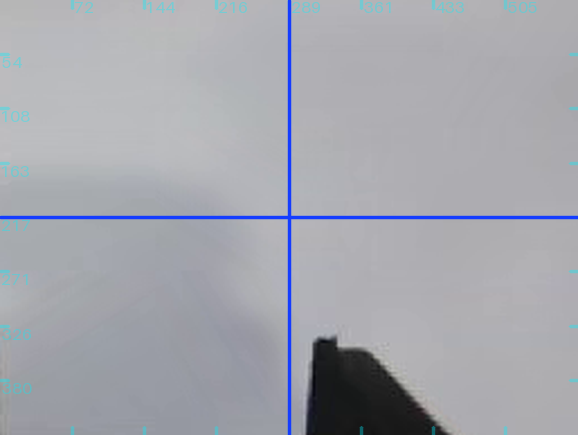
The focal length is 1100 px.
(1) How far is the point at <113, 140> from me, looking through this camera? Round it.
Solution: Approximately 38 cm
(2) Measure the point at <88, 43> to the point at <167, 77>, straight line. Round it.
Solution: Approximately 3 cm
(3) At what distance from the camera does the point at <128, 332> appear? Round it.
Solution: Approximately 34 cm
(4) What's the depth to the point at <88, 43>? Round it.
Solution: Approximately 41 cm
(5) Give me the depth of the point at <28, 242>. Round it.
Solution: Approximately 36 cm
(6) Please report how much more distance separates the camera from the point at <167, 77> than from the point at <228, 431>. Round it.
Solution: Approximately 7 cm
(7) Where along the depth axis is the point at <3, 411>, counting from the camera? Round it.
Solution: Approximately 32 cm
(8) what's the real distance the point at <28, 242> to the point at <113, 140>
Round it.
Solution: Approximately 5 cm
